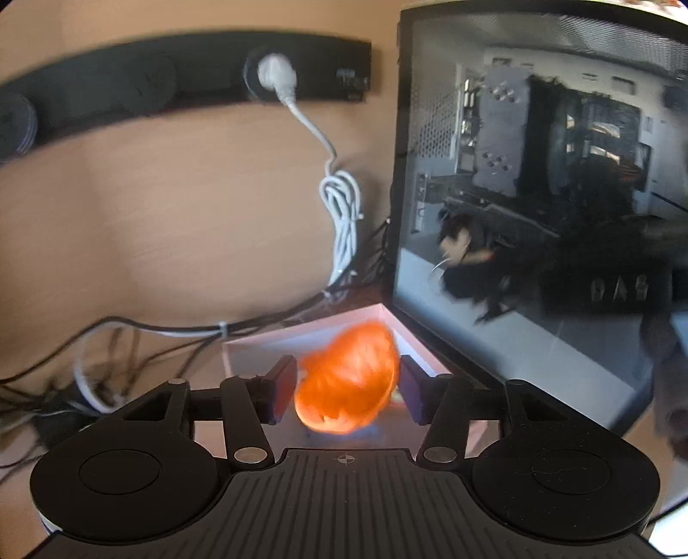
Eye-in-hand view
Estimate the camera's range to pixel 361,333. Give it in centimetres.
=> 13.5 cm
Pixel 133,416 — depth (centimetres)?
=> 6.9 cm
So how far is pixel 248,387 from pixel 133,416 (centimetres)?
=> 3.9 cm
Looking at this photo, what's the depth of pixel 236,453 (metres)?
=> 0.060 m
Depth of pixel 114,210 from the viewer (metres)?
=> 0.258 m
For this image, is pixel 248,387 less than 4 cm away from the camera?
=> Nope
